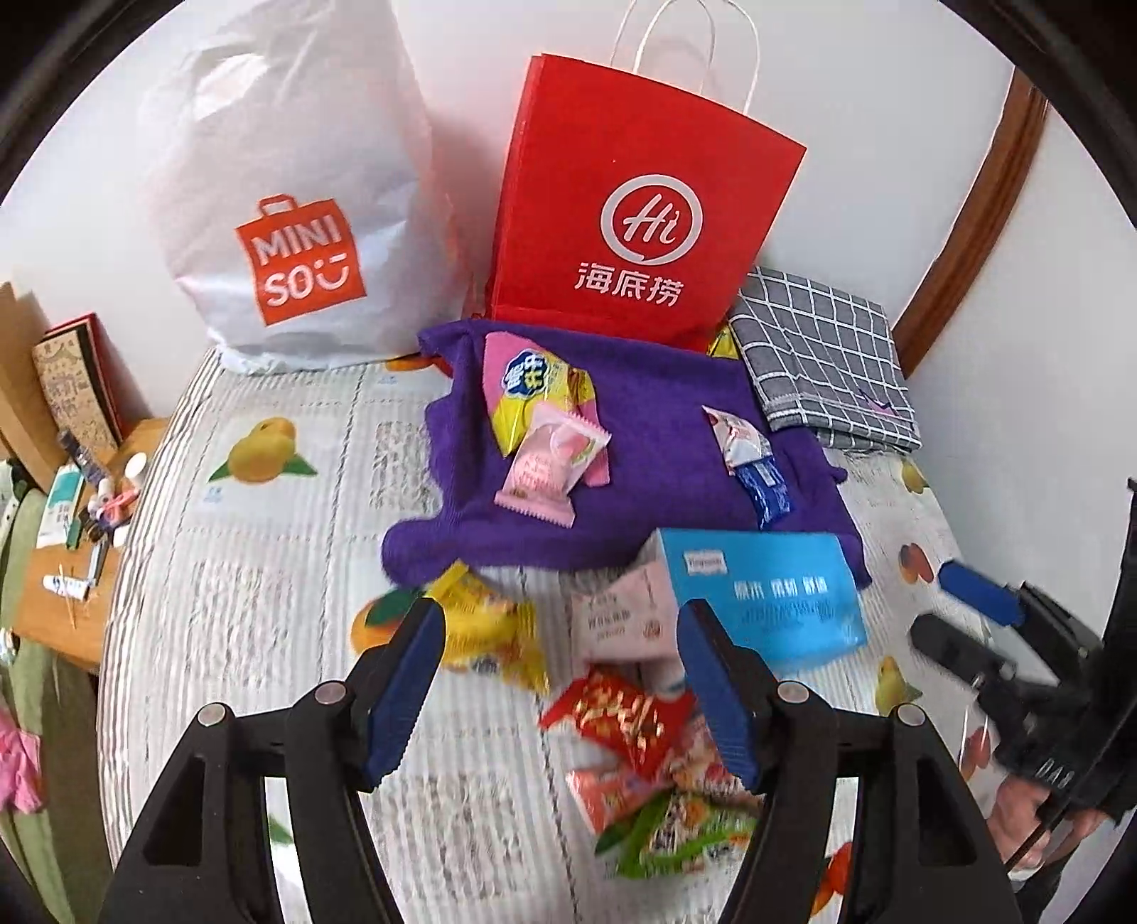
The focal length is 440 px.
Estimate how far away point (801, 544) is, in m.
0.255
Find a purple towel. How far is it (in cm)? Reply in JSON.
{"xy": [669, 473], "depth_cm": 33.7}
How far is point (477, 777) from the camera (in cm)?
18.9
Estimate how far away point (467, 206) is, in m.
0.361
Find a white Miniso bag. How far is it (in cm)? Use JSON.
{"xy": [302, 213], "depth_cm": 20.3}
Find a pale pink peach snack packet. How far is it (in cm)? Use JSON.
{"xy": [562, 444], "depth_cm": 26.9}
